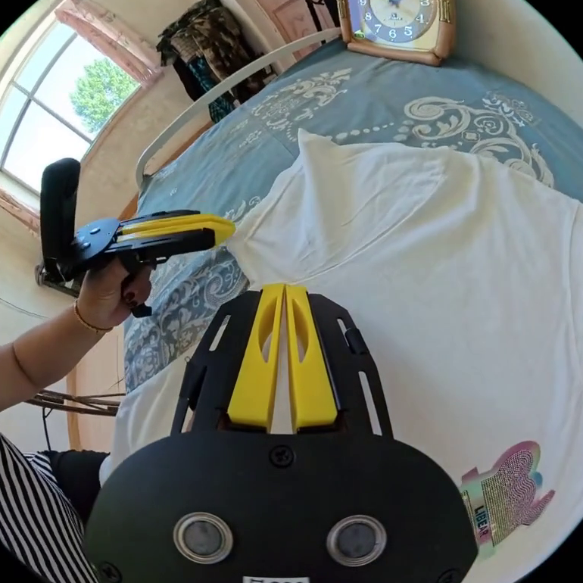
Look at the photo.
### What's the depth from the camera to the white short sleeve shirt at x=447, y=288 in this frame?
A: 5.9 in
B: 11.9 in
A

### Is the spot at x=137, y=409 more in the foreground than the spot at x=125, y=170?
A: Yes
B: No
A

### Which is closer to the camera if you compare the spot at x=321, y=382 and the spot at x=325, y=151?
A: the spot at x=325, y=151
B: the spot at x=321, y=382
B

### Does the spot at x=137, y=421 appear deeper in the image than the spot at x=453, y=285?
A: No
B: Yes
B

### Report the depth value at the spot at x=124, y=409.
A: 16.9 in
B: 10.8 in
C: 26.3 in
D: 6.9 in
B

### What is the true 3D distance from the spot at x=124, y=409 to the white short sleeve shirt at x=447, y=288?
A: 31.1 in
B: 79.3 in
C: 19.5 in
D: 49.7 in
C

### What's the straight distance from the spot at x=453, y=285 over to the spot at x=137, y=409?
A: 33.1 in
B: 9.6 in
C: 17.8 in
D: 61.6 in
C

